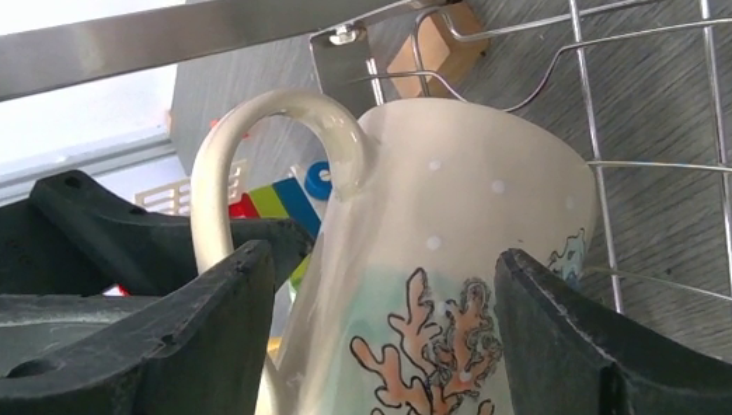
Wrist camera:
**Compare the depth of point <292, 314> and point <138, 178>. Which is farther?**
Point <138, 178>

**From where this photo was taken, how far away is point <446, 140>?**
7.2 inches

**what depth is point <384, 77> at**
11.5 inches

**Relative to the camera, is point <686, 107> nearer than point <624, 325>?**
No

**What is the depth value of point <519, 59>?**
10.4 inches

